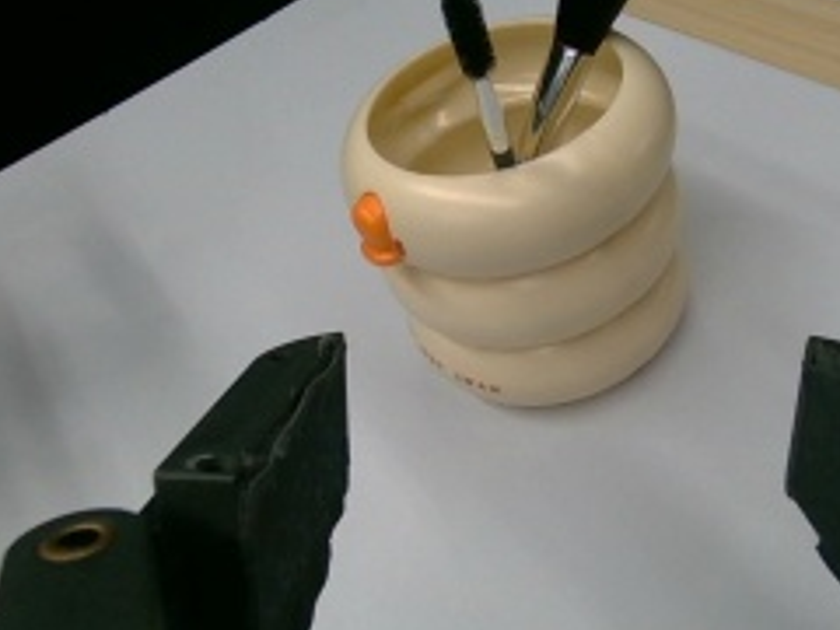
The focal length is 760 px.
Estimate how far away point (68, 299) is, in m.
0.376
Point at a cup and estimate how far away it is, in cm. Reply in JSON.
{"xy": [526, 253], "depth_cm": 20.4}
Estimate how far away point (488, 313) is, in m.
0.225
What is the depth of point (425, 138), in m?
0.268
